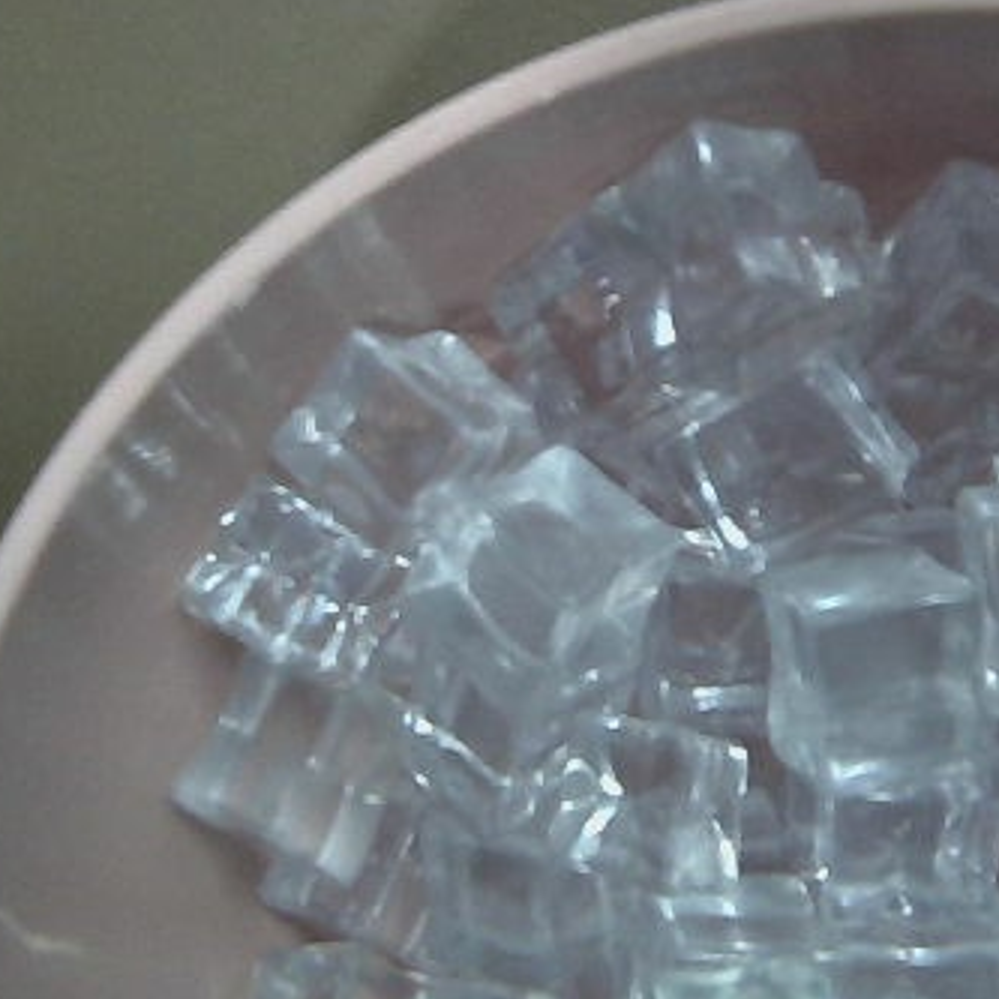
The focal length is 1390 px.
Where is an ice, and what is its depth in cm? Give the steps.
Position in the image: (874, 631)
Edges: (870, 554), (877, 782)
Apparent span = sqrt((877 - 870)^2 + (782 - 554)^2) = 228 px
Real span: about 2.8 cm
Distance = focal length * real span / apparent span = 1390 * 2.8 / 228 = 17.1 cm
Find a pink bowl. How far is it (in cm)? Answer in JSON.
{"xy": [76, 931], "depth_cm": 16.2}
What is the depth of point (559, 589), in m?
0.166
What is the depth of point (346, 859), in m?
0.182
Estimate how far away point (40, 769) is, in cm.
14.6
